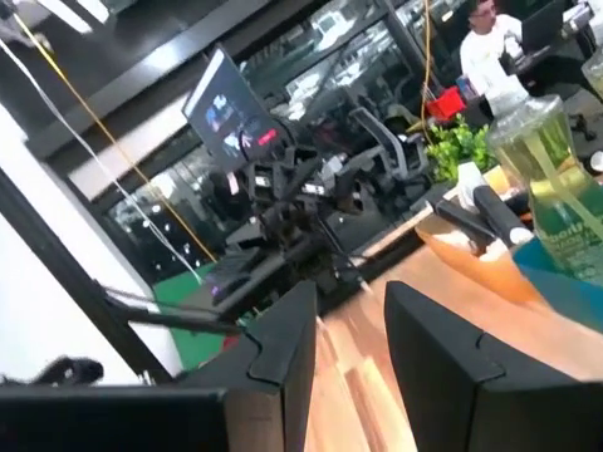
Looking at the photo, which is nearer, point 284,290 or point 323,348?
point 323,348

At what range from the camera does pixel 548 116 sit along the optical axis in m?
0.296

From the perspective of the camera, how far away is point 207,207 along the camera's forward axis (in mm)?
3908

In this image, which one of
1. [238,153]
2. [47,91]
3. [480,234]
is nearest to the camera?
[480,234]

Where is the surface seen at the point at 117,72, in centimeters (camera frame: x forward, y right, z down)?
(354.0, -158.0, -132.4)

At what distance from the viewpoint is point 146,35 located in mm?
3524

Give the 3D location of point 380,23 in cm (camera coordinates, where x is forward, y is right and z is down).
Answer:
(383.3, 75.2, -193.5)

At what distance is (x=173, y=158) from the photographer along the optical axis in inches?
150.35

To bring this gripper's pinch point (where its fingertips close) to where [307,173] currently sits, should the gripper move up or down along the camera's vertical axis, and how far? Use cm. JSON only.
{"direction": "up", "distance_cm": 9.1}

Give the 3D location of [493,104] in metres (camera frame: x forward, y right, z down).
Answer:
(0.316, 0.153, -0.097)

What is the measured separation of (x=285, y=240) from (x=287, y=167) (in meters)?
0.175

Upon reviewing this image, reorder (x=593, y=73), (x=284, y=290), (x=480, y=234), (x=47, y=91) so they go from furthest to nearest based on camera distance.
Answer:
(x=47, y=91) → (x=284, y=290) → (x=480, y=234) → (x=593, y=73)

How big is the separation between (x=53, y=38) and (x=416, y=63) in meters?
3.211

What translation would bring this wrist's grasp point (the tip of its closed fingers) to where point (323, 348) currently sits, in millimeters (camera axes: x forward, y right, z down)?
(530, 20, 174)

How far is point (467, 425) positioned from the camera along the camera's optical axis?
6.0cm

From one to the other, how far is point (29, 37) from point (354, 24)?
2.803 m

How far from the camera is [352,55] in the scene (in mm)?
3864

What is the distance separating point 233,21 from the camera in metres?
3.599

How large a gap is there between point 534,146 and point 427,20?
155.01 inches

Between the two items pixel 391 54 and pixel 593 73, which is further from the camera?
pixel 391 54

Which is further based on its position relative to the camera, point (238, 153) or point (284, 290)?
point (238, 153)

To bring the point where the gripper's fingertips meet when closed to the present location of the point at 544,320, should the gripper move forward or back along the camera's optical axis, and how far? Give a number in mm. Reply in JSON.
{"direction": "forward", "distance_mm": 285}

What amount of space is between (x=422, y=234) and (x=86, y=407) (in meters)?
0.627

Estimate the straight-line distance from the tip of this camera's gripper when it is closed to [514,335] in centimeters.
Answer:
36.7

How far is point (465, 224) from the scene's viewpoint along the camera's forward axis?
0.562m

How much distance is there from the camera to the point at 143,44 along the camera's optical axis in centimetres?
353.0

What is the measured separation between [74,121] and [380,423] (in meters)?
3.918
